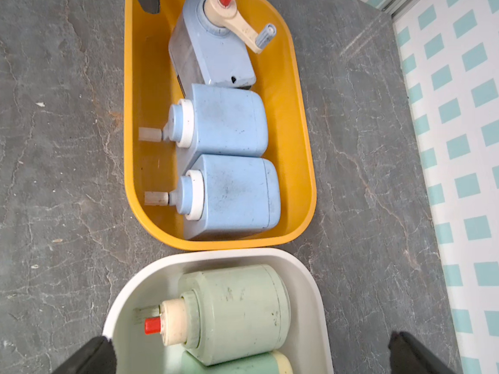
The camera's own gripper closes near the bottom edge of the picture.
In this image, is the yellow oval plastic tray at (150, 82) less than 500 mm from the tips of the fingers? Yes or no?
yes

